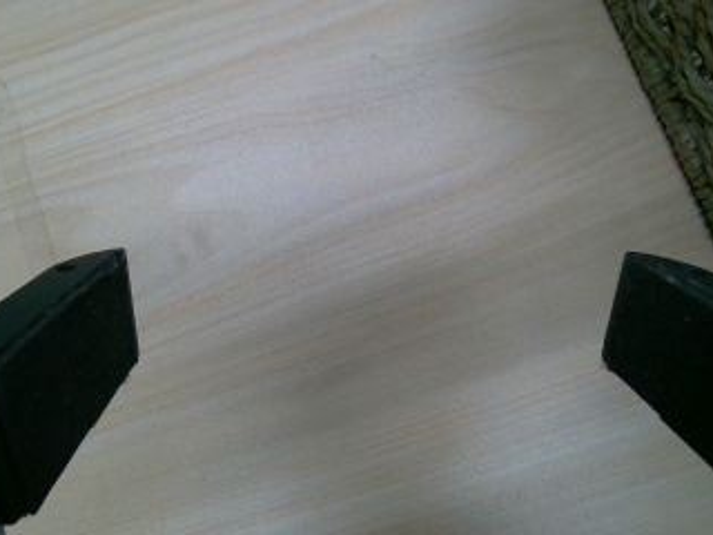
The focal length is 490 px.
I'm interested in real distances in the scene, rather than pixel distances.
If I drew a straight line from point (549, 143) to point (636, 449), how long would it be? ~9.2 centimetres.
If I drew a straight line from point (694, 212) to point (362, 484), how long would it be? ~12.7 centimetres.
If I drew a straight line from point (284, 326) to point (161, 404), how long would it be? ~4.4 centimetres.
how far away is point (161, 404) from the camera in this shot ~14.3 centimetres.
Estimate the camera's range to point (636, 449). ~13.9 centimetres.
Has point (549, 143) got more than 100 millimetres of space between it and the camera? Yes.
